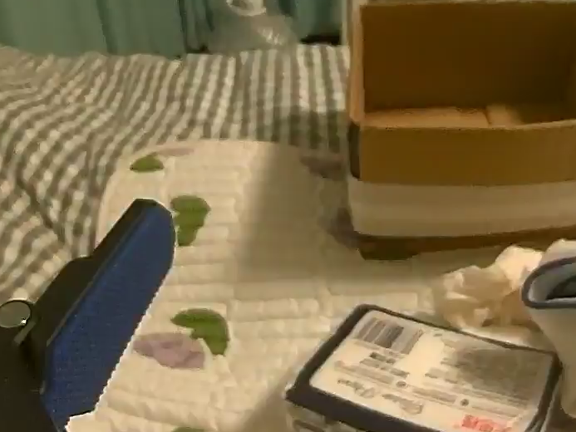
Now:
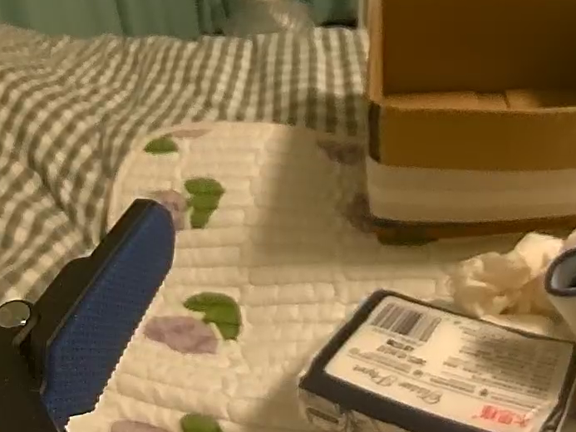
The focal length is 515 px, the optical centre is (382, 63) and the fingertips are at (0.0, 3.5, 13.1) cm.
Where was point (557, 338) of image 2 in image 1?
[537, 349]
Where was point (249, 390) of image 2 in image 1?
[237, 403]
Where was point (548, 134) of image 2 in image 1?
[526, 148]
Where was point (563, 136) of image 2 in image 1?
[542, 150]
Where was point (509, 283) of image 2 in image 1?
[490, 296]
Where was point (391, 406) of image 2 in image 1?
[375, 417]
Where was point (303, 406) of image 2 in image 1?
[290, 418]
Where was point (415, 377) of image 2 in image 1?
[398, 389]
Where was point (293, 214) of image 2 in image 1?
[278, 231]
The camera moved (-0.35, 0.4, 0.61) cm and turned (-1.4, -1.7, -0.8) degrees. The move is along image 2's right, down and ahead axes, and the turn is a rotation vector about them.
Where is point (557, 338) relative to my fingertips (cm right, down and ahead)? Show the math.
Match in image 1: (537, 349)
Lens distortion: too large to triangulate
Depth by eye: about 21.2 cm
Right of the camera: about 8.4 cm
Down from the camera: about 13.3 cm
Offset = (right, down, depth) - fingertips = (8.4, 13.3, 21.2) - (0.0, 3.5, 13.1) = (8.4, 9.8, 8.1) cm
Between the fingers? no
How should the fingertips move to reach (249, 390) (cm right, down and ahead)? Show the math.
Match in image 1: (237, 403)
Lens distortion: too large to triangulate
Depth by eye: about 22.1 cm
Right of the camera: about -6.9 cm
Down from the camera: about 16.9 cm
Offset = (right, down, depth) - fingertips = (-6.9, 16.9, 22.1) - (0.0, 3.5, 13.1) = (-6.9, 13.4, 9.0) cm
Between the fingers? no
